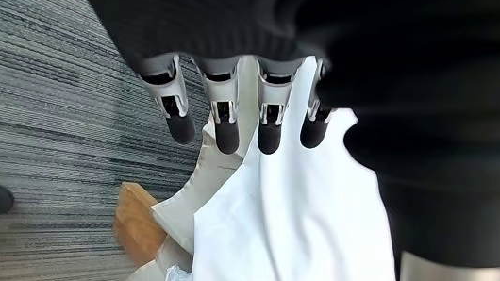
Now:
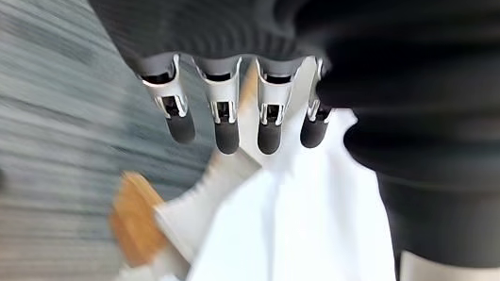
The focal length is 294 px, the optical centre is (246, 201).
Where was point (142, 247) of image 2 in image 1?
[146, 247]
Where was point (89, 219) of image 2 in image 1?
[94, 230]
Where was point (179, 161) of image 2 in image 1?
[173, 166]
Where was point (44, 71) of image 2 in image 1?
[38, 96]
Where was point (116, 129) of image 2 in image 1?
[109, 143]
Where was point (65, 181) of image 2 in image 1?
[68, 196]
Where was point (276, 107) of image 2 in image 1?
on the gripper
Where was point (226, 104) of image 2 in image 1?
on the gripper
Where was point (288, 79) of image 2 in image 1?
on the gripper
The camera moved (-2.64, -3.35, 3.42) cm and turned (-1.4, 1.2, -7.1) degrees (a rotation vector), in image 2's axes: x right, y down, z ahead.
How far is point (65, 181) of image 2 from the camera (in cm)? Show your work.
Same point in image 1: (68, 196)
Lens distortion: small
Without the rotation = (68, 196) rotated by (1.4, -1.2, 7.1) degrees = (62, 166)
Disparity in y = 166 − 181 = -15 px
Pixels from centre = 166 − 201 = -35 px
Depth = (focal length × move down − pixels from centre × move ahead) / disparity = (294 × (-3.35) − (-35) × 3.42) / (-15) = (-984.9 − (-119.7)) / (-15) = -865.2 / (-15) = 57.7 cm
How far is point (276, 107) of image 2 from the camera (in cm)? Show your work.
Same point in image 1: it moves with the camera, so can't triangulate
Depth ≈ 15.2 cm
